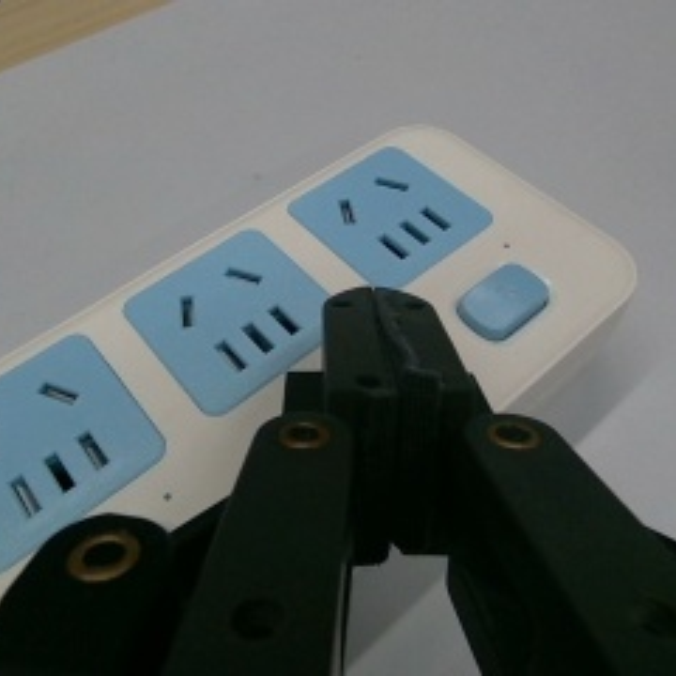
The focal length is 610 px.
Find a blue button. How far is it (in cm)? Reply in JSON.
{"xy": [502, 299], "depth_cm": 11.9}
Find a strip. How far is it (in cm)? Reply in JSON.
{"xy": [578, 260], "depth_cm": 12.7}
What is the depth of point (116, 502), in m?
0.10
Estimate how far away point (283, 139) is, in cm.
19.6
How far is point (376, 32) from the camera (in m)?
0.23
